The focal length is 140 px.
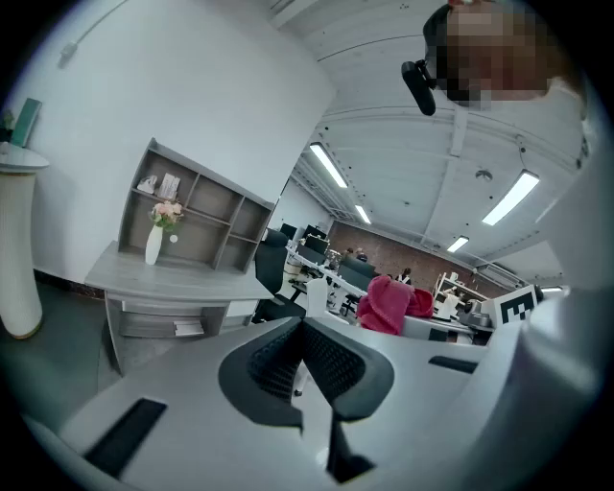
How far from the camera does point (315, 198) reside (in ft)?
16.79

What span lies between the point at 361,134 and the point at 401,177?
3.840 feet

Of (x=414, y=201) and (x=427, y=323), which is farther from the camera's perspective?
(x=414, y=201)

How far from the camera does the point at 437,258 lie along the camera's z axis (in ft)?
13.44

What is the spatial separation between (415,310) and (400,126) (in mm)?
2217

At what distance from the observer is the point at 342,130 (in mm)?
1892

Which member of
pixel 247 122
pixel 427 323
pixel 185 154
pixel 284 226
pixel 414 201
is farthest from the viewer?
pixel 284 226

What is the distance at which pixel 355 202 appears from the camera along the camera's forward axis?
402.6 cm

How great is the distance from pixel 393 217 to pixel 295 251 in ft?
10.54

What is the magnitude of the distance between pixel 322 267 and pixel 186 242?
2450 millimetres

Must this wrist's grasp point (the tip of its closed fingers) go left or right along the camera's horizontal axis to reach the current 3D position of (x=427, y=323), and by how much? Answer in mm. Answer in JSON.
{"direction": "right", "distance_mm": 124}

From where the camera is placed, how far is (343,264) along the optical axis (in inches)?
107.15

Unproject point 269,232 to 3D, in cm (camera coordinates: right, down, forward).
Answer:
(-37.5, -12.3, 140.6)

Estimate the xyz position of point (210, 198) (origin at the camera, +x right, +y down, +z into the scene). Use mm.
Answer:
(-632, -309, 824)

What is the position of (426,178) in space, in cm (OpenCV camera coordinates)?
(207.8, -115.3, 196.6)

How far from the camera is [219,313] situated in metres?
0.76

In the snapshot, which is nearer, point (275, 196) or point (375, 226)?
point (275, 196)

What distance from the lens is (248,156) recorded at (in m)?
0.90

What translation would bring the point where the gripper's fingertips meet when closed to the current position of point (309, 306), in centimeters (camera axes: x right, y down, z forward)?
(1.1, 40.1, 91.0)

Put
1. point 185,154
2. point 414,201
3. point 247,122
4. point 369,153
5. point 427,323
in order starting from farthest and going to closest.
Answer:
point 414,201 → point 369,153 → point 247,122 → point 185,154 → point 427,323

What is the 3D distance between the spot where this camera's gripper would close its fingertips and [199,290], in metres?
0.76

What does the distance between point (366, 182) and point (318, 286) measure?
2.92 m

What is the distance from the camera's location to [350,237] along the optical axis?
17.832 feet

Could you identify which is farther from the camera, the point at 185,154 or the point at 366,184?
the point at 366,184

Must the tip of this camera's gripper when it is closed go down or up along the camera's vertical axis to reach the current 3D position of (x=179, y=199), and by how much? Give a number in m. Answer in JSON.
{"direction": "up", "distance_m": 0.318}

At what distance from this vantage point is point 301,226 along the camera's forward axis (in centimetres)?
514.5

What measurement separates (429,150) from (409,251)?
13.519 ft
